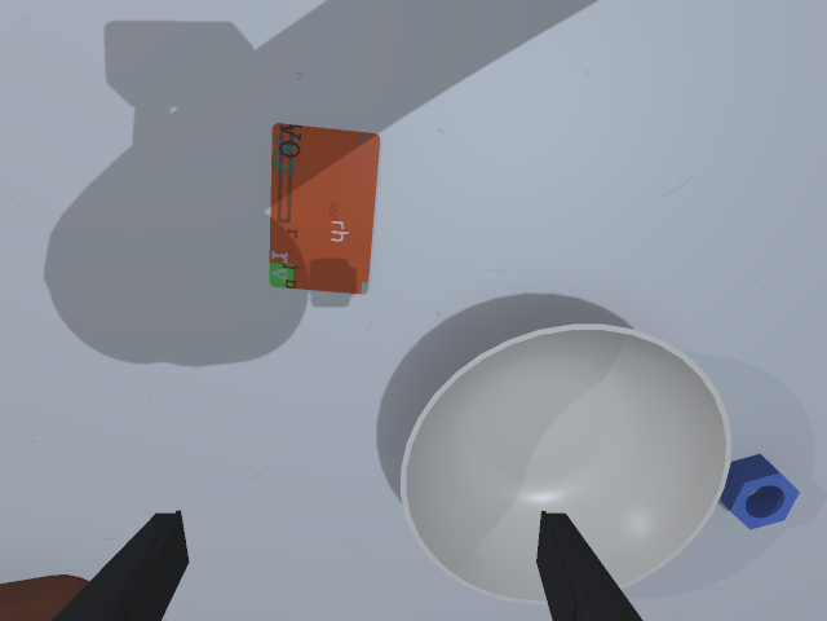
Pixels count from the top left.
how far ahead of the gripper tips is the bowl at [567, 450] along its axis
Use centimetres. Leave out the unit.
20.5
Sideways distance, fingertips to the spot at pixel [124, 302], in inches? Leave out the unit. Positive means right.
-5.7
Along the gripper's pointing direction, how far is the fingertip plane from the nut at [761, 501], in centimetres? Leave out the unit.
20.8
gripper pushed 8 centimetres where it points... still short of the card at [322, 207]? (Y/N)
Y
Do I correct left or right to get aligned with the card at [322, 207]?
left
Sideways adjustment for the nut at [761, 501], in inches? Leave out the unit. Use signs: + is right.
+9.5
